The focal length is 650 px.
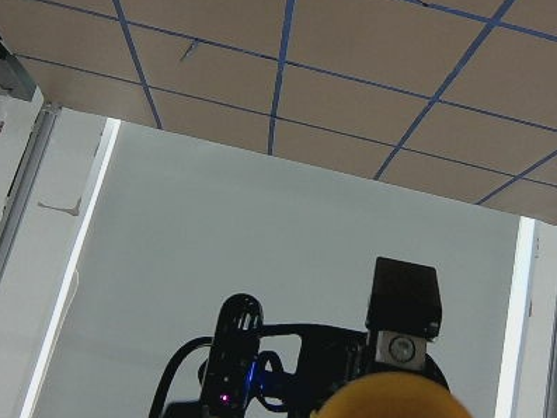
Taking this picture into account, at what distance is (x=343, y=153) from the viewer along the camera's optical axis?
1309mm

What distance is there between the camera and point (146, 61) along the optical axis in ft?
3.551

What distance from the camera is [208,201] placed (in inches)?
97.91

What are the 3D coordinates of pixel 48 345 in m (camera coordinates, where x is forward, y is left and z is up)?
(2.426, 0.815, -0.485)

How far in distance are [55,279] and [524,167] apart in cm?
185.9

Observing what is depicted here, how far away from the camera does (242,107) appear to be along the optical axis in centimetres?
118.7

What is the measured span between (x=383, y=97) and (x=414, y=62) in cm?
13.7

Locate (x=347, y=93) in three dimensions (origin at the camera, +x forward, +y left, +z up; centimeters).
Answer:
(102.3, -10.9, 18.4)

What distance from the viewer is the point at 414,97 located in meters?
0.984

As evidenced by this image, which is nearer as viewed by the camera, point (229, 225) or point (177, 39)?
point (177, 39)

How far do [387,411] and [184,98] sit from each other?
3.568ft

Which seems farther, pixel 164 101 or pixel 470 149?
pixel 164 101

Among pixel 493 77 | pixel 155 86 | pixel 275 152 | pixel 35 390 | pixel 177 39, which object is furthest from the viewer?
pixel 35 390

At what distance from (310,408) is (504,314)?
229.7 cm

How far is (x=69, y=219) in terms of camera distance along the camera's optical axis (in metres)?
2.505

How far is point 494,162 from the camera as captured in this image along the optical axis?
1.163 metres

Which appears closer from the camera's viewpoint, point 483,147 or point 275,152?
point 483,147

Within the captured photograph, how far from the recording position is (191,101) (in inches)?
48.00

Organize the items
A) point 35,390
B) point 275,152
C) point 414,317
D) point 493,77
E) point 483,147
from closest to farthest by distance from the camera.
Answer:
point 414,317 < point 493,77 < point 483,147 < point 275,152 < point 35,390

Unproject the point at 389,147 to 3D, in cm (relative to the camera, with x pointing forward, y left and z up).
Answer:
(121.5, -20.9, 11.5)

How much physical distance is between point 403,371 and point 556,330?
1.299m

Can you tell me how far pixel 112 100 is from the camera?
51.61 inches

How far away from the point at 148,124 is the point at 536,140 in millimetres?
787
